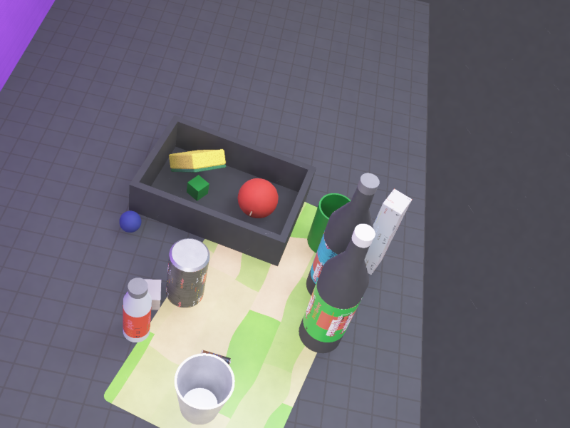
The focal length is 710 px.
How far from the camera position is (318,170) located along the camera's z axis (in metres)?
1.495

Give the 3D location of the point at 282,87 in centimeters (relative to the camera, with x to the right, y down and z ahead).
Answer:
(-0.6, -28.9, 163.3)

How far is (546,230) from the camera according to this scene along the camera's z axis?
8.147 feet

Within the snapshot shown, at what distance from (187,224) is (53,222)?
24.2 centimetres

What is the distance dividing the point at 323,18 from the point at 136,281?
0.998 m

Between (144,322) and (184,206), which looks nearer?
(144,322)

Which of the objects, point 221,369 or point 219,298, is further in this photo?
point 219,298

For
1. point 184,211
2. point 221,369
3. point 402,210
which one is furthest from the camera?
point 184,211

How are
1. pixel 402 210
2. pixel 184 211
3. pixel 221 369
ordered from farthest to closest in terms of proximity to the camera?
pixel 184 211 > pixel 402 210 > pixel 221 369

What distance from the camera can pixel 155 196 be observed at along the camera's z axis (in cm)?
128.8

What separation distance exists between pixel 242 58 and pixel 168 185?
1.413 ft

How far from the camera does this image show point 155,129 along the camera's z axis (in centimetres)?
148.4

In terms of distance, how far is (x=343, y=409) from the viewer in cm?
117.5

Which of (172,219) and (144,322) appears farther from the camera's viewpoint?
(172,219)

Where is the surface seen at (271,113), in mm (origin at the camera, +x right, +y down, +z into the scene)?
(-29, -222, 1575)

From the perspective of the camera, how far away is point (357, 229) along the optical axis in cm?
102.3

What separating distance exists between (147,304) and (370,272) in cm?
44.5

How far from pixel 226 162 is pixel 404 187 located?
37.8cm

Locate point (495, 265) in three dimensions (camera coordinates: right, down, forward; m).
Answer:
(0.691, 0.170, 2.346)

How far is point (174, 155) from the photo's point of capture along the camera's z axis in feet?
4.506

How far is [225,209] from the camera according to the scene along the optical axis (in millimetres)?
1383

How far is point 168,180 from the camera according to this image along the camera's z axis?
4.598 feet

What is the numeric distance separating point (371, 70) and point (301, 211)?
0.496 meters
